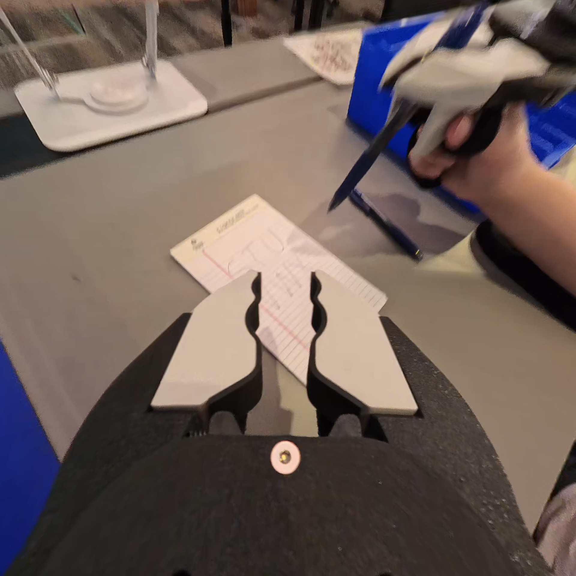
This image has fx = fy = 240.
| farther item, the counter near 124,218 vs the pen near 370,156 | The counter |
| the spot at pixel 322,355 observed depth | 77 millimeters |
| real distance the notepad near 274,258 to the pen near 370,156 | 136 millimeters |
